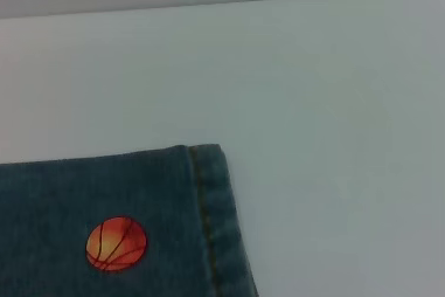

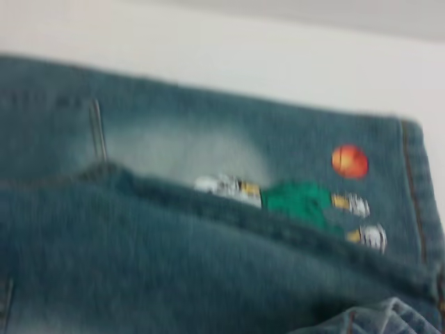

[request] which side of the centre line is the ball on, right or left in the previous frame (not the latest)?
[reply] left
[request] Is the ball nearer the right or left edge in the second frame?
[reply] right
